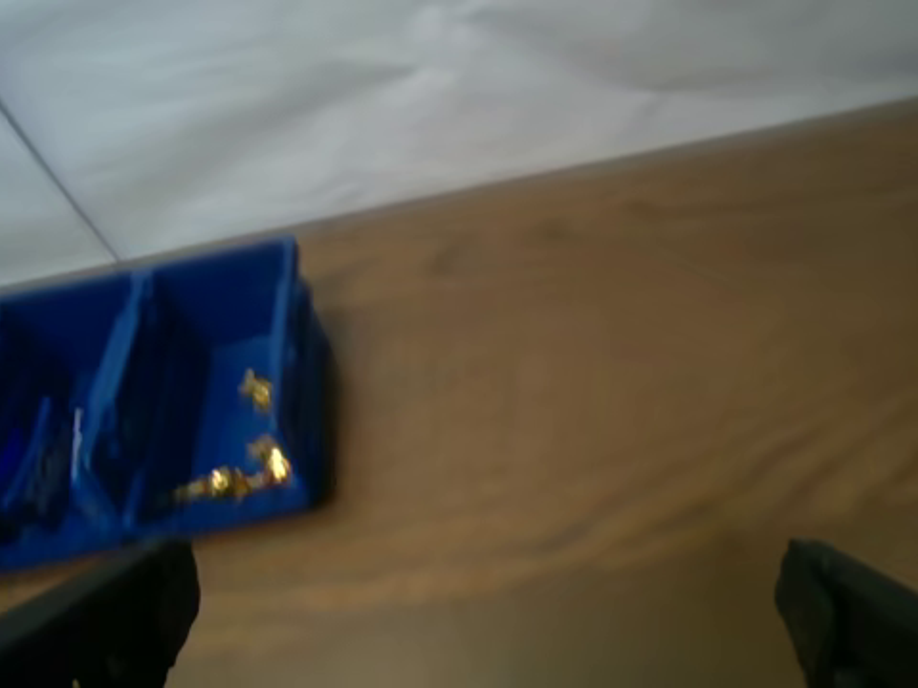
### Test item: indicate whether the tray at column 301, row 304 is located left or right of the gripper. Answer in a sentence.
The lateral correction needed for the tray at column 301, row 304 is to the left.

### With 200mm more along my pointing direction, would I still be short of the tray at column 301, row 304?
Yep

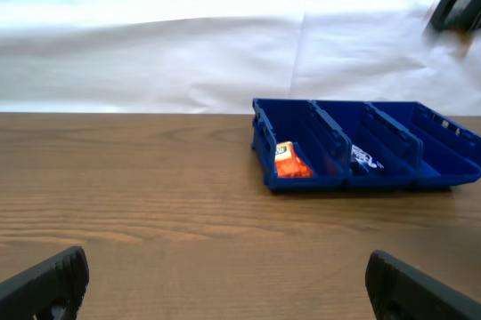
### Test item: indicate whether the blue-wrapped candy at column 362, row 160 is located left or right of the gripper. Answer in a sentence.
The lateral correction needed for the blue-wrapped candy at column 362, row 160 is to the right.

### With 100mm more along my pointing direction, would I still be short of the blue-wrapped candy at column 362, row 160?
Yep

